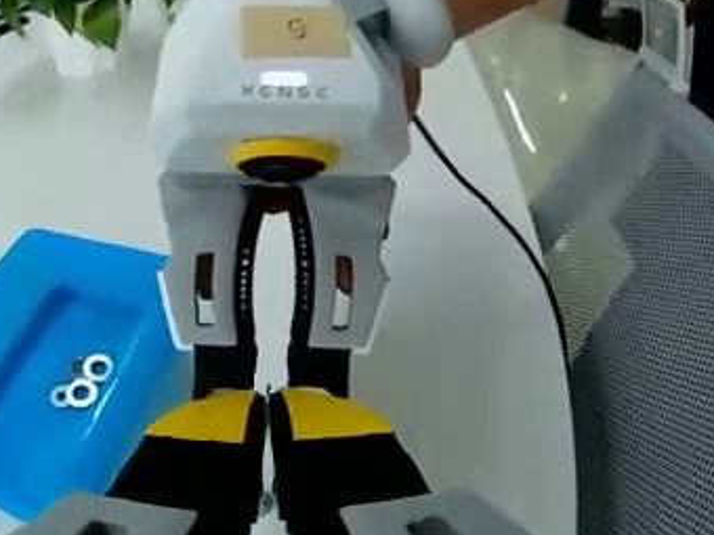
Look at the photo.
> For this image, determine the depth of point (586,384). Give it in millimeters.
From where the picture was taken, point (586,384) is about 288mm away.
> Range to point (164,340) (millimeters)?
Point (164,340) is at a depth of 237mm.
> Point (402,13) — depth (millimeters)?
Relative to the camera, point (402,13) sits at a depth of 97mm.
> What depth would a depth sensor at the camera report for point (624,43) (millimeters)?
Measured from the camera, point (624,43) is 4106mm away.
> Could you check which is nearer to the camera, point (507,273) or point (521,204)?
Looking at point (507,273) and point (521,204), the camera sits closer to point (507,273).
